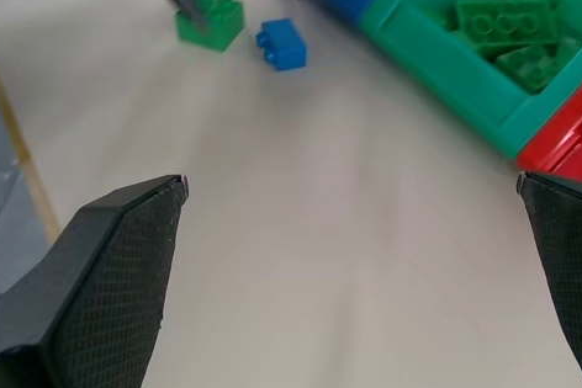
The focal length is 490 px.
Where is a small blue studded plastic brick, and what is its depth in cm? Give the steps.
Position in the image: (282, 44)
Opposite edges: (269, 22), (294, 68)
Size in pixels = sqrt((294 - 269)^2 + (68 - 22)^2) = 52 px
Actual size ≈ 3.3 cm
Distance from the camera = focal length * actual size / size in pixels = 490 * 3.3 / 52 = 31.1 cm
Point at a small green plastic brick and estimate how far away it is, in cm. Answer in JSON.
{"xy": [222, 12], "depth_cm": 29.6}
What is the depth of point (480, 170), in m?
0.255
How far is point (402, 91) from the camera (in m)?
0.292
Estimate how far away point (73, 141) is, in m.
0.251
